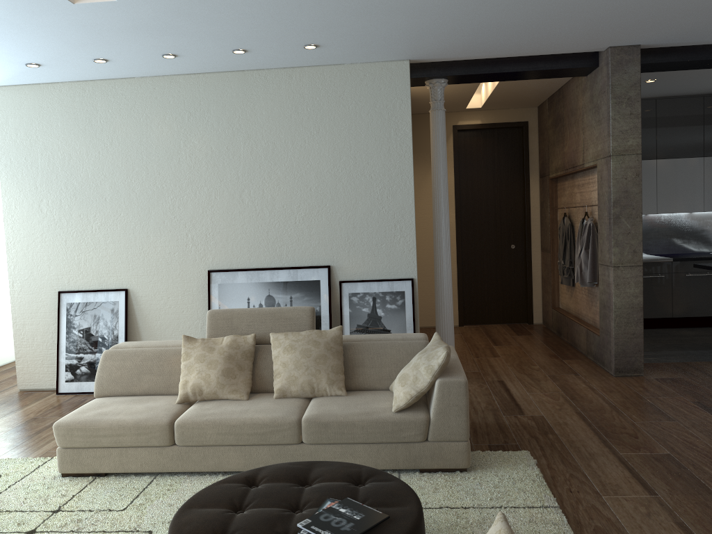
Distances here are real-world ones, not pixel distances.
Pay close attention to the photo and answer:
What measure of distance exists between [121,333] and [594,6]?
4.94 m

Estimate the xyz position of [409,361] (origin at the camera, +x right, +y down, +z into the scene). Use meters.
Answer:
(0.36, 0.65, 4.21)

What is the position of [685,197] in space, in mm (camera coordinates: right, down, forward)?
(4350, -912, 8130)

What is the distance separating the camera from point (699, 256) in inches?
312

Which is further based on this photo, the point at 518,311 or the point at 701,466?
the point at 518,311

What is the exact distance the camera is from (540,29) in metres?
4.91

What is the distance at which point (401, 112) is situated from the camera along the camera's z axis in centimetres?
569

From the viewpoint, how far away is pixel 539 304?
8.61m

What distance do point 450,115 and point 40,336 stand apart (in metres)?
5.75

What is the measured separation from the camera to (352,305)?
5801 millimetres

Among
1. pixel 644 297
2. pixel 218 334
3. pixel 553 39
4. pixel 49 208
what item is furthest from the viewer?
pixel 644 297

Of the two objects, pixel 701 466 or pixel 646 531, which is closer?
pixel 646 531

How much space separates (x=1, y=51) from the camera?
4849mm

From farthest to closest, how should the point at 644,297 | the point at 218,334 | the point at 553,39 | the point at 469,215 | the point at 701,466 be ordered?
the point at 469,215 → the point at 644,297 → the point at 553,39 → the point at 218,334 → the point at 701,466

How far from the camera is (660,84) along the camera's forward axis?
727 cm

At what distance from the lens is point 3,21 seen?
4.20 metres

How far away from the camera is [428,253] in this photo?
8.67m

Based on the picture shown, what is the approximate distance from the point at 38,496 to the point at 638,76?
5654 millimetres

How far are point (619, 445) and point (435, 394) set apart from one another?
1385 millimetres

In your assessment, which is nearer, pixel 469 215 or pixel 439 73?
pixel 439 73

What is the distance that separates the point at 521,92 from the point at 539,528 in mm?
5665

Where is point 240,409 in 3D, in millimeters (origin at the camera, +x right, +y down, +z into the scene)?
(-725, 896, 3884)

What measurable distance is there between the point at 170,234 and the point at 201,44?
1.87m
